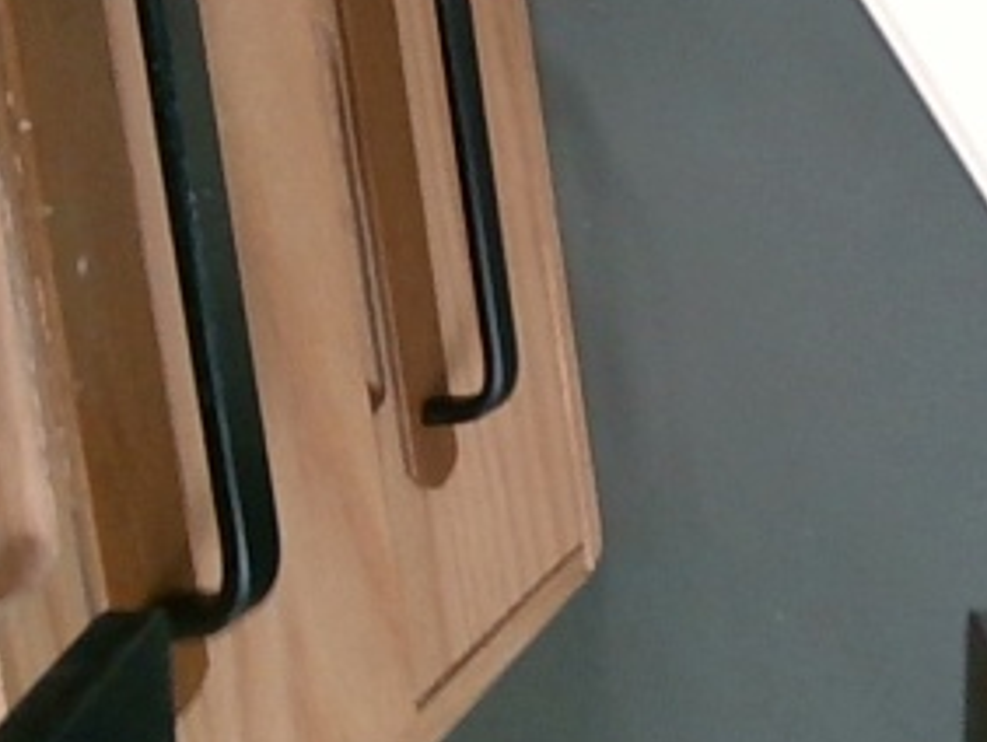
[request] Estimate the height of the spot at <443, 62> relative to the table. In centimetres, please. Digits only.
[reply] 11.6
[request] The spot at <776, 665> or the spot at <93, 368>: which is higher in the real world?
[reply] spot at <93, 368>
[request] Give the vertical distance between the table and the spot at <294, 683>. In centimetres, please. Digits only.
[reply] 23.0
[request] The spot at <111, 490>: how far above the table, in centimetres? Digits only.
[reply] 28.9
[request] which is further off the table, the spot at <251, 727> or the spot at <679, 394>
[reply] spot at <251, 727>
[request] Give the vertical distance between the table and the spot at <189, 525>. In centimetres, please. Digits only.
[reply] 27.1
